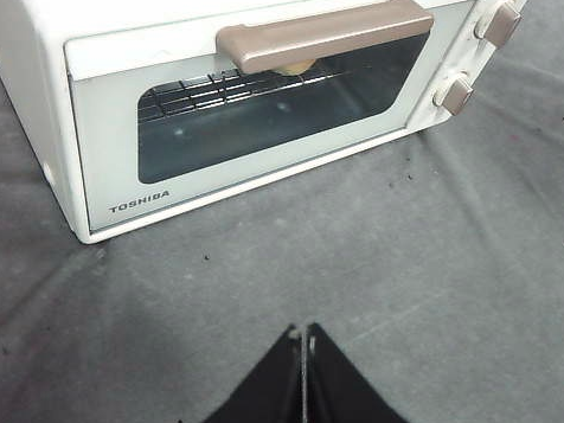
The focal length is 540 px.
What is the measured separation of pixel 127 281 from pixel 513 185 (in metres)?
0.382

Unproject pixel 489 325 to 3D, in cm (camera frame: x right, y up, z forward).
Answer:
(17.0, -9.3, 43.5)

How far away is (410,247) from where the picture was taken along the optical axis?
46.4 centimetres

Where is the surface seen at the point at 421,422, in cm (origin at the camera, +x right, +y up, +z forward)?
(9.8, -14.9, 37.7)

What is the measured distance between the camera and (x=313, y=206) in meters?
0.467

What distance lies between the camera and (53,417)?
1.090 ft

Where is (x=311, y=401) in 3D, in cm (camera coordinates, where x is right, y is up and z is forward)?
(0.5, -3.6, 10.1)

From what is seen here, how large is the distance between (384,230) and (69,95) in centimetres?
28.8

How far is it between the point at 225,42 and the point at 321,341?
0.205 metres

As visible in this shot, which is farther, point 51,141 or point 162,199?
point 162,199

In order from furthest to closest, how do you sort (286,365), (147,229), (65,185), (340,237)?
1. (340,237)
2. (147,229)
3. (65,185)
4. (286,365)

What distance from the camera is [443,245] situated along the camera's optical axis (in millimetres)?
473

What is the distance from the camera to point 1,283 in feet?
1.223

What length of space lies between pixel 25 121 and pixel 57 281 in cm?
11.6

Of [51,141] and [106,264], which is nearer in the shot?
[51,141]

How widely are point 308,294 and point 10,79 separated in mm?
267

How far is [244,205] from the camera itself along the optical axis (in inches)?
17.82

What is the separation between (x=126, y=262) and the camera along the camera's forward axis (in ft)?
1.313

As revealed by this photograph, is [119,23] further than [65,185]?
No

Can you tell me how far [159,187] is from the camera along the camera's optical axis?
372 millimetres

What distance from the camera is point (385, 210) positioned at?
0.482m

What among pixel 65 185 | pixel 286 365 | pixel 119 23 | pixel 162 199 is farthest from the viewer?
pixel 162 199

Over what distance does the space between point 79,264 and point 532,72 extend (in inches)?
22.45
